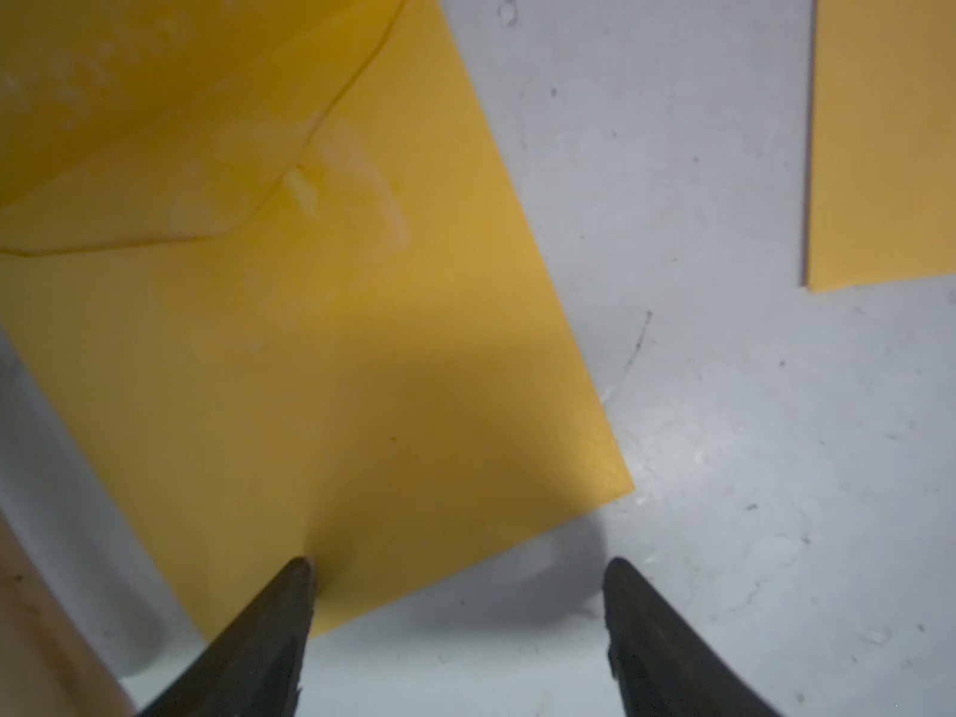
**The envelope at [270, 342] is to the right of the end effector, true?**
No

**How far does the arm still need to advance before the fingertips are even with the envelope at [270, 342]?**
1.6 cm

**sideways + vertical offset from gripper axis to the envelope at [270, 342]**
4.2 cm to the left, 5.1 cm up

